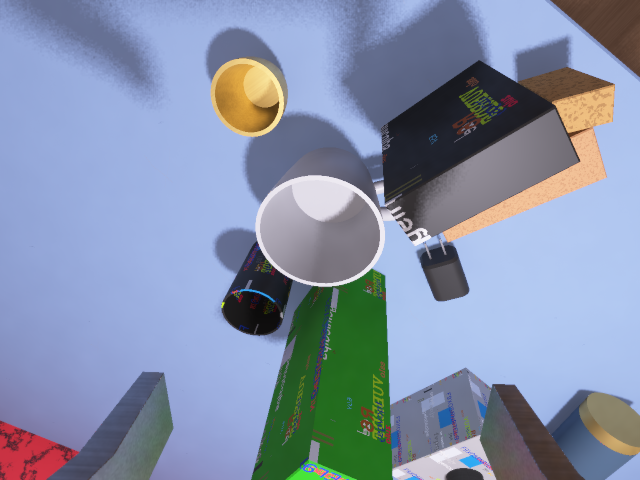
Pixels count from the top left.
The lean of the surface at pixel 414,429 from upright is 0°.
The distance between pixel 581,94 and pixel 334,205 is 18.2 cm.
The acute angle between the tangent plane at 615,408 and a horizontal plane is 90°.
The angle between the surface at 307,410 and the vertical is 0°.
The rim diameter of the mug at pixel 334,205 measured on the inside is 8.1 cm.
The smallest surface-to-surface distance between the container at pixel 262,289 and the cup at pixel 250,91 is 10.8 cm.
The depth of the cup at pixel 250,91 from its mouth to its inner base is 4.1 cm.
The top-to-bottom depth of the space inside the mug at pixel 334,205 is 7.4 cm.
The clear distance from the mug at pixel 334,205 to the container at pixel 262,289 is 2.5 cm.
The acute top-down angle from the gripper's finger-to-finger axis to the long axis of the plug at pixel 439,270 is 64°.
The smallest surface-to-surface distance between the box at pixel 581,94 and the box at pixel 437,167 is 1.3 cm.
